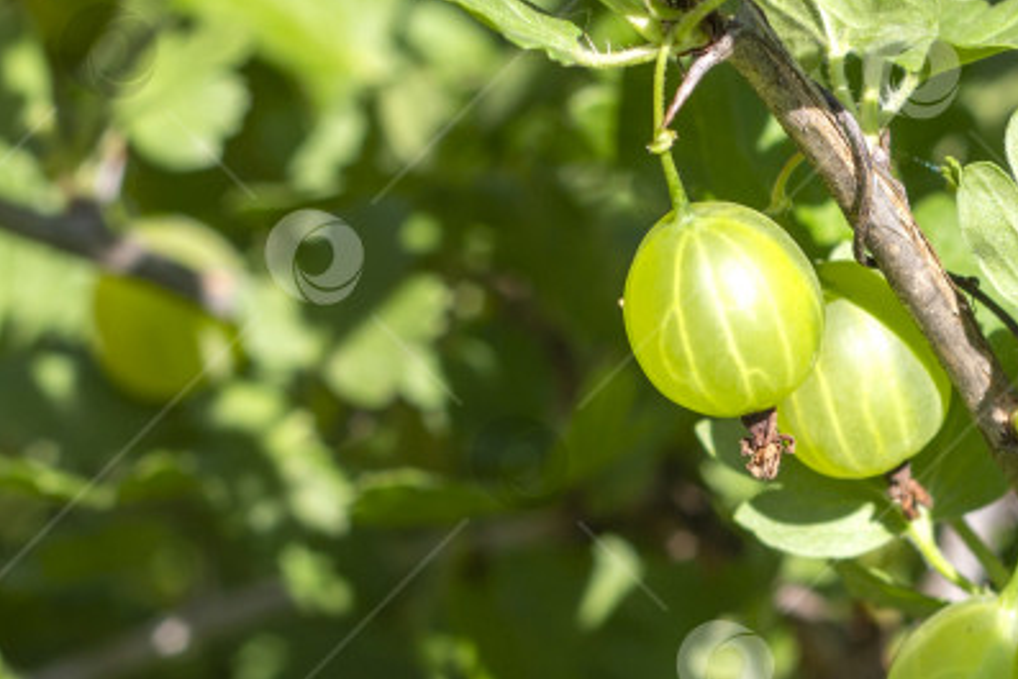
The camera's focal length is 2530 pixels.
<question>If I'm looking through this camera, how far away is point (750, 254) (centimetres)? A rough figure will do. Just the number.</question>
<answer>18</answer>
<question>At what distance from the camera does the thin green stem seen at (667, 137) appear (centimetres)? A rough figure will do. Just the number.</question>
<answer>18</answer>
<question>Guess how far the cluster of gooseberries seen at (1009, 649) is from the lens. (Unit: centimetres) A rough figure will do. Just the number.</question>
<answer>20</answer>
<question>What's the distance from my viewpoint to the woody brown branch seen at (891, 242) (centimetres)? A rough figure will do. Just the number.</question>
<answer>19</answer>
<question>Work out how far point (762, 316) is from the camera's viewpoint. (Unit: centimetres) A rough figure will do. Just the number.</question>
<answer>18</answer>
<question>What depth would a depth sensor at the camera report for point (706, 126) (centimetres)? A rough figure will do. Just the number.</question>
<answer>22</answer>
